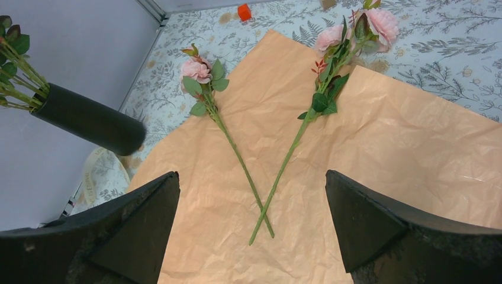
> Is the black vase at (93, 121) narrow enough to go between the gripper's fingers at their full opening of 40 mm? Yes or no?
no
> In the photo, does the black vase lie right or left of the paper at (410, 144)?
left
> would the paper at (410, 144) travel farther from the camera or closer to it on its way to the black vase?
farther
